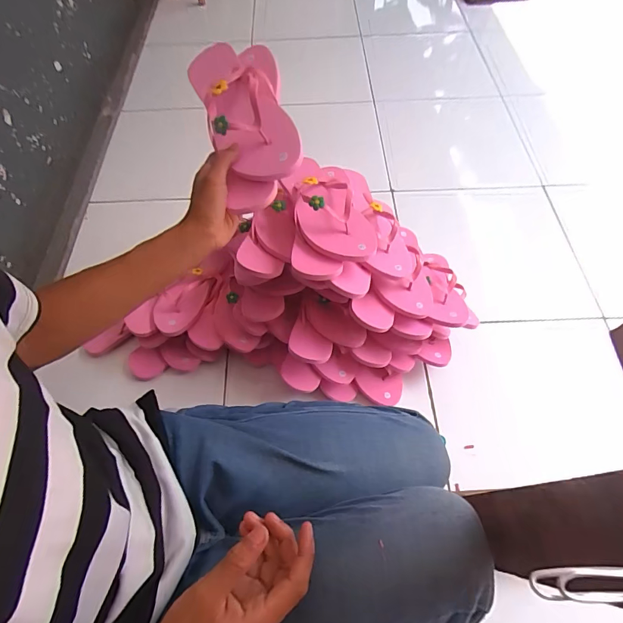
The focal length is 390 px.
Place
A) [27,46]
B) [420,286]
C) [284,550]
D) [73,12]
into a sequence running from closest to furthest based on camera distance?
[284,550], [420,286], [27,46], [73,12]

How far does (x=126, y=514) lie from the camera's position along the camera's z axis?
1.105 feet

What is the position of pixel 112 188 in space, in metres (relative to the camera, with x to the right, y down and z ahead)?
(-0.686, -0.425, 1.355)

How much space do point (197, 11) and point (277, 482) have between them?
159.3cm

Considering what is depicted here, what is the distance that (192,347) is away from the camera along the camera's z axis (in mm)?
735

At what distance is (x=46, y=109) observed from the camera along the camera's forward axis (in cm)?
90.3

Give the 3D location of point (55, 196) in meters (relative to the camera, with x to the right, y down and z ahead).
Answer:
(-0.590, -0.266, 0.905)

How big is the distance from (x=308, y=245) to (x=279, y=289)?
120 mm

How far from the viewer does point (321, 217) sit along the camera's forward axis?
0.565 metres

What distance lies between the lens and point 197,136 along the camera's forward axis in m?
1.206

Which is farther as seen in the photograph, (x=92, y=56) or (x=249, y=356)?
(x=92, y=56)

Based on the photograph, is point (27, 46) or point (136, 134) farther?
point (136, 134)

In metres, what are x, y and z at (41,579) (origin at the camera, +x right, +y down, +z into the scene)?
(-0.168, 0.167, 0.244)

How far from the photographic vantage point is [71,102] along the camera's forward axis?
97.2 centimetres

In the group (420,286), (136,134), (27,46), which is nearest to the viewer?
(420,286)

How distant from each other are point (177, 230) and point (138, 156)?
1011mm

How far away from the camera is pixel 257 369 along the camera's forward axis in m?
0.812

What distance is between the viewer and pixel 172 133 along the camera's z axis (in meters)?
1.203

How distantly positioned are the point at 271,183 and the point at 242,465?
1.085 ft

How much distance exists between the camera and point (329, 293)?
65.3 centimetres

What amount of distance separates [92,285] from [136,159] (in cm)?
104.1

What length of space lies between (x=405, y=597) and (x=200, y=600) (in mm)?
164

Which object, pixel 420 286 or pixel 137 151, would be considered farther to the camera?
pixel 137 151
